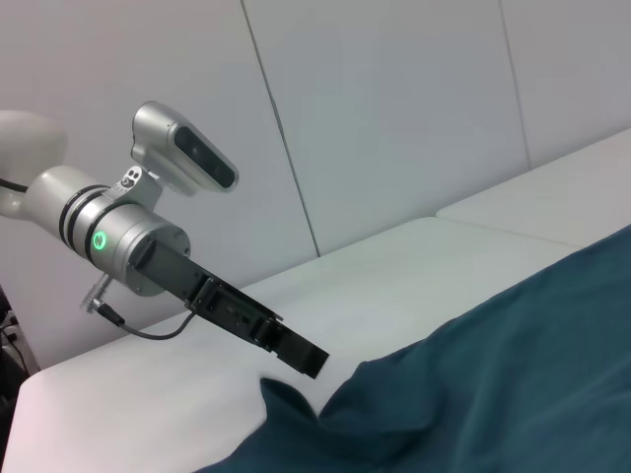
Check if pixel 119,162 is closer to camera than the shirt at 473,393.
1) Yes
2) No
2)
